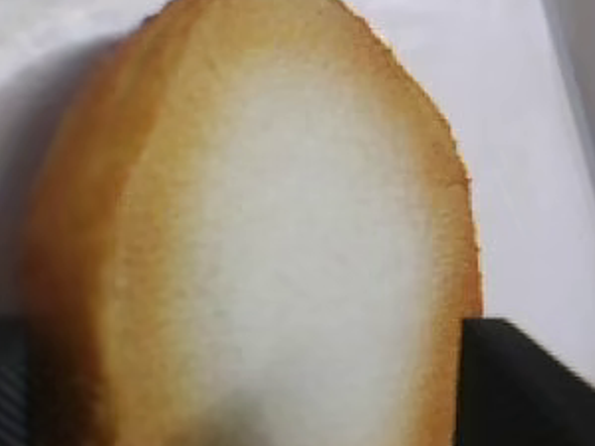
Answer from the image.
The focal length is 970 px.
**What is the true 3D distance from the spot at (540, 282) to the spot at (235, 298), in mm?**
roughly 109 millimetres

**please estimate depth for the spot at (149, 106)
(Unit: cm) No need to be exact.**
roughly 13 centimetres

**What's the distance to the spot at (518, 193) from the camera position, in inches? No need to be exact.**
roughly 9 inches

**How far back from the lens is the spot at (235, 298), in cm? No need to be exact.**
roughly 14 centimetres

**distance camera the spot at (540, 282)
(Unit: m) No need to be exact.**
roughly 0.23 metres

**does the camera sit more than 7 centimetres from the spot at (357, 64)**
yes

